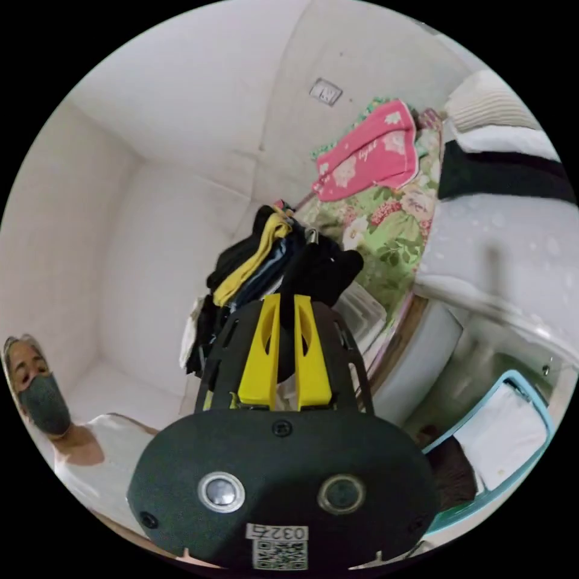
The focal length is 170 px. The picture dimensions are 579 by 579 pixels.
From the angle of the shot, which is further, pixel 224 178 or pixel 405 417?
pixel 224 178

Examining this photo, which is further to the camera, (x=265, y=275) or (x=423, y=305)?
(x=265, y=275)

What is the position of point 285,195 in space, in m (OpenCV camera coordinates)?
(-0.037, -0.738, 1.134)

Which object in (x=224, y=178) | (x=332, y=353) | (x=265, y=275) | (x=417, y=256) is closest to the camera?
(x=332, y=353)

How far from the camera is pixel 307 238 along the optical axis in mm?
373

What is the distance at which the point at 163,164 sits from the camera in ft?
3.44

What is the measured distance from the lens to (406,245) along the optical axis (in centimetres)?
26.1

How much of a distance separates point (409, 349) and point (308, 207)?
884 mm

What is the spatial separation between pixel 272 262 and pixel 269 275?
40 mm

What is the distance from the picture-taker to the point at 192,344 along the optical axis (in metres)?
0.58

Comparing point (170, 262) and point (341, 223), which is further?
point (170, 262)

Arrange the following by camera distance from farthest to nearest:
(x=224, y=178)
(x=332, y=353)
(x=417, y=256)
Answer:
(x=224, y=178)
(x=417, y=256)
(x=332, y=353)

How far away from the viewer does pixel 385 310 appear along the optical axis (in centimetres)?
26.0

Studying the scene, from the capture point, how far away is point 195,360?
0.61 m

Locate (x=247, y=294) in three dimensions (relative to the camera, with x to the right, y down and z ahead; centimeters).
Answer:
(-11.8, -0.2, 45.5)

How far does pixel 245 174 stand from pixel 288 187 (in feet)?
1.10

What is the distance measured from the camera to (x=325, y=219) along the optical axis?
0.60 meters

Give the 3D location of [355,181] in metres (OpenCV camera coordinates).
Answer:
(0.197, -0.342, 0.427)

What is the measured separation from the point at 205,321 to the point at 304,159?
85.4 centimetres

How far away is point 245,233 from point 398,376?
1.54m

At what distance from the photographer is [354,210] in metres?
0.43

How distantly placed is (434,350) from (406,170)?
46.7 centimetres

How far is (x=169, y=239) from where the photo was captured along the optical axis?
4.229 ft
